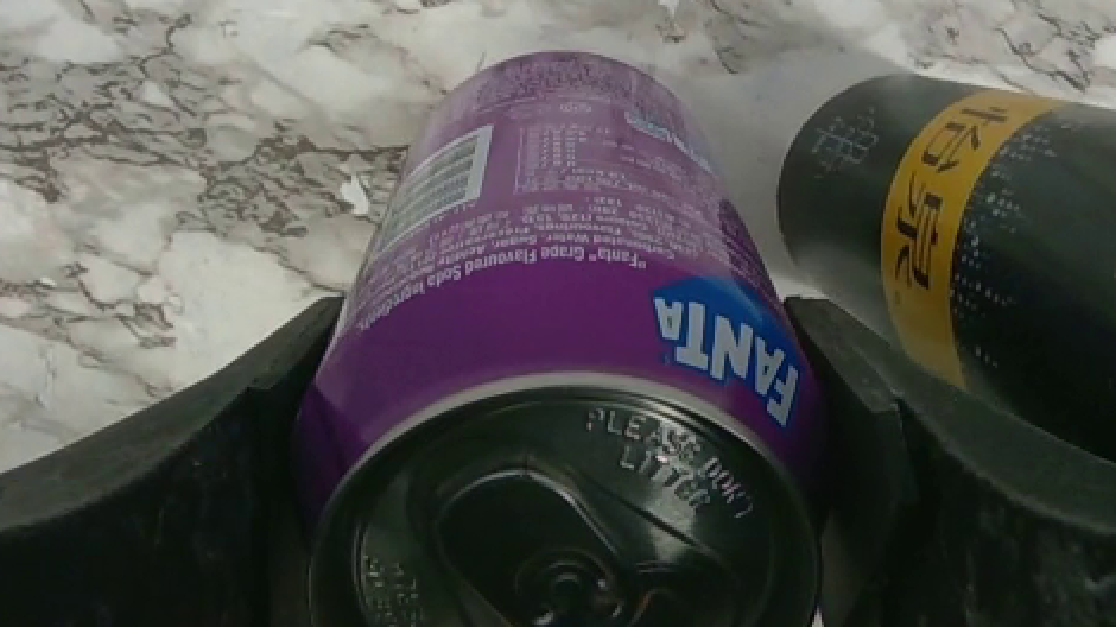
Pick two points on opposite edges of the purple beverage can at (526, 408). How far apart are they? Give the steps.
Physical size ≈ 5.9 cm
Opposite edges: (302, 408), (822, 408)
Size in the image = 822 − 302 = 520 px
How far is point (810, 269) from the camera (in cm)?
20.7
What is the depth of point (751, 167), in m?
0.225
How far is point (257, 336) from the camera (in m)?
0.222
